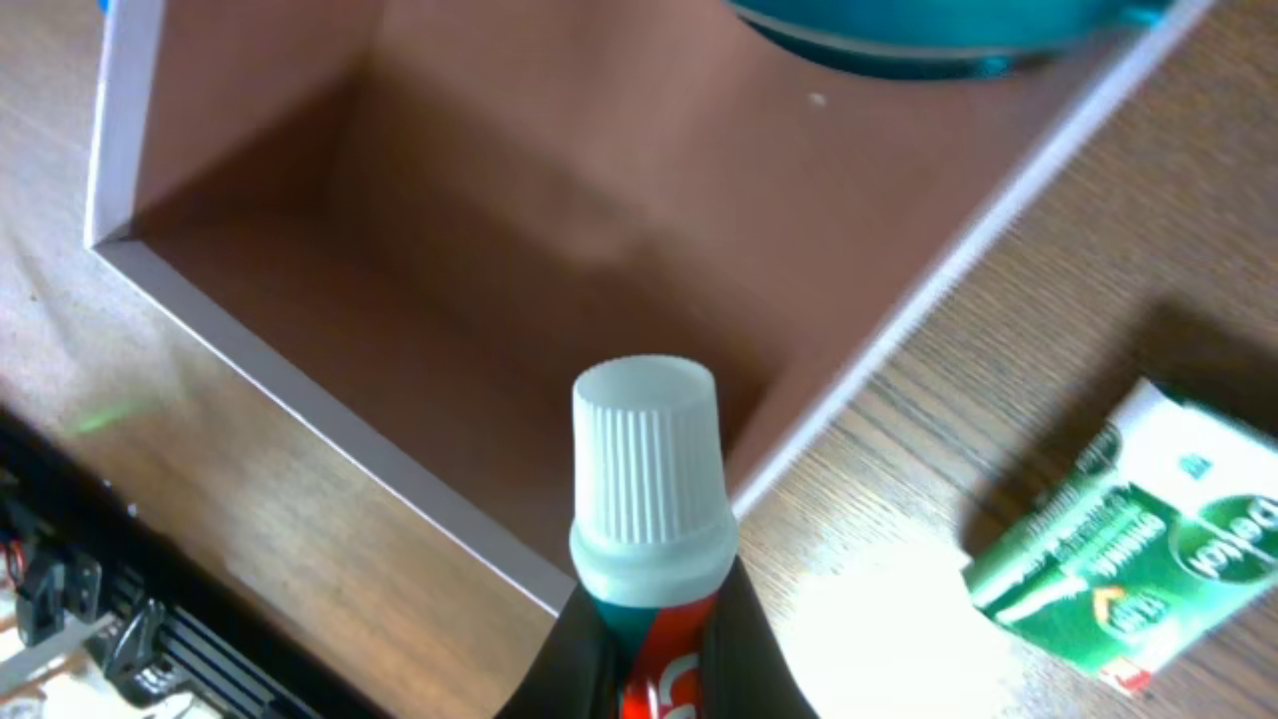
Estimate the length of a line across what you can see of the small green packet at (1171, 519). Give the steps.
Physical size ≈ 8.5 cm
Edges: (1051, 649), (1254, 432)
Size in the image = sqrt((1254 - 1051)^2 + (649 - 432)^2) = 297 px
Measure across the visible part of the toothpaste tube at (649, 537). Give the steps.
Physical size ≈ 2.0 cm
Edges: (572, 537), (735, 537)
Size in the image = 735 - 572 = 163 px
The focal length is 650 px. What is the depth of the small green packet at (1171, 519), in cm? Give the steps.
Depth = focal length * physical size / size in the image = 650 * 8.5 / 297 = 18.6 cm
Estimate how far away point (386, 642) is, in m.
0.36
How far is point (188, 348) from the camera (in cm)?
33.3
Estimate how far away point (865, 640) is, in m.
0.26
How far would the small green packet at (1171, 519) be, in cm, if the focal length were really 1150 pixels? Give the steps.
Depth = focal length * physical size / size in the image = 1150 * 8.5 / 297 = 32.9 cm
